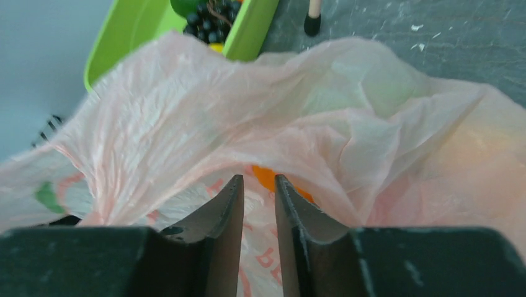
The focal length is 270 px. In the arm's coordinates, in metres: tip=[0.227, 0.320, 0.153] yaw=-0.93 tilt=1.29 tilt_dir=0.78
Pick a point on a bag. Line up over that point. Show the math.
Bag: at (395, 142)
Spot straight below the gripper: (323, 213)
Offset right in the picture ≈ 0.072 m
Offset up in the picture ≈ 0.019 m
Picture right, in the arm's axes = (cos(yaw), sin(yaw)) = (cos(-0.93), sin(-0.93)) = (0.598, -0.802)
Picture up, in the arm's axes = (-sin(yaw), cos(yaw)) = (0.802, 0.598)
Move = offset right × picture right + offset up × picture up = 0.072 × (0.598, -0.802) + 0.019 × (0.802, 0.598) = (0.058, -0.046) m
Goal = tip + move = (0.227, 0.320) + (0.058, -0.046) = (0.285, 0.274) m
Length of the move = √(0.058² + (-0.046)²) = 0.074 m
Lined up already (within 0.02 m)? 0.074 ≥ 0.02, so no
